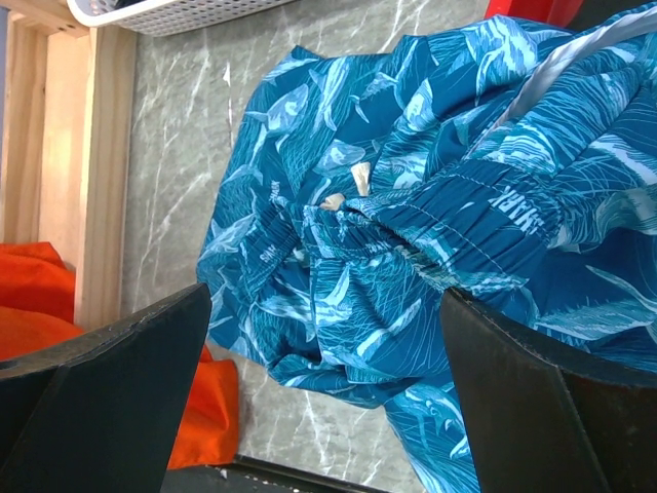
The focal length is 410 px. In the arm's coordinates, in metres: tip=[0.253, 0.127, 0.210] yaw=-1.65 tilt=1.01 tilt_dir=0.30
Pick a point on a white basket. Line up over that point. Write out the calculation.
White basket: at (156, 17)
Where the gripper would land: (414, 280)
Gap right in the picture ≈ -0.295 m
Gap up in the picture ≈ 0.263 m
Picture right, in the arm's axes = (cos(yaw), sin(yaw)) = (cos(-1.65), sin(-1.65)) = (-0.079, -0.997)
Picture up, in the arm's axes = (-sin(yaw), cos(yaw)) = (0.997, -0.079)
Move = gap right × picture right + gap up × picture up = -0.295 × (-0.079, -0.997) + 0.263 × (0.997, -0.079) = (0.286, 0.273) m
Target = tip + move = (0.253, 0.127) + (0.286, 0.273) = (0.539, 0.400) m
Length of the move = √(0.286² + 0.273²) = 0.395 m
Lined up to begin with (within 0.02 m)? 0.395 ≥ 0.02, so no
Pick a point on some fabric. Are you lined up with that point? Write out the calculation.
Fabric: at (537, 235)
Where the gripper would land: (414, 280)
Gap right in the picture ≈ 0.071 m
Gap up in the picture ≈ 0.021 m
Picture right, in the arm's axes = (cos(yaw), sin(yaw)) = (cos(-1.65), sin(-1.65)) = (-0.079, -0.997)
Picture up, in the arm's axes = (-sin(yaw), cos(yaw)) = (0.997, -0.079)
Move = gap right × picture right + gap up × picture up = 0.071 × (-0.079, -0.997) + 0.021 × (0.997, -0.079) = (0.015, -0.072) m
Target = tip + move = (0.253, 0.127) + (0.015, -0.072) = (0.268, 0.055) m
Length of the move = √(0.015² + (-0.072)²) = 0.074 m
Lined up (within 0.02 m)? 0.074 ≥ 0.02, so no
